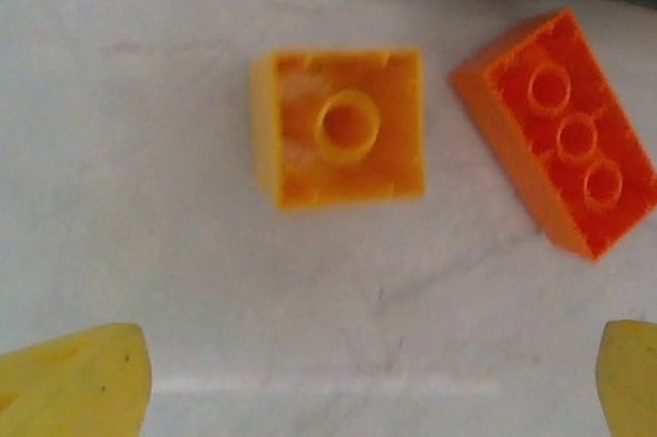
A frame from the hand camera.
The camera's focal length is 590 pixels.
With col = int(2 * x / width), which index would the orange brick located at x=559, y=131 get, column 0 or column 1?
Column 1.
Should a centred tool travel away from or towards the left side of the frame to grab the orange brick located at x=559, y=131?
Away from.
